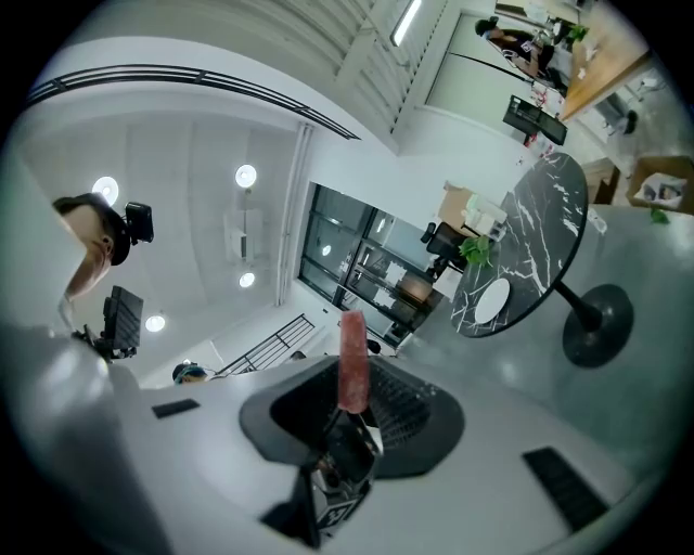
**Question:** Please compute the straight-line distance between the plate at (490, 302) and pixel (389, 313).
**Answer:** roughly 14.6 feet

**Question:** How big is the depth gap between pixel (284, 215) and the plate at (490, 302)?
**Answer:** roughly 13.0 feet

**Question:** I need to know: is pixel (347, 259) over 10 feet from the camera? True or false?
**Answer:** true

**Question:** If I'm looking through this camera, how far away is pixel (311, 129)?
**Answer:** roughly 10.8 feet

**Question:** Which sits closer to the camera, pixel (389, 313) or pixel (349, 168), in this frame?
**Answer:** pixel (349, 168)

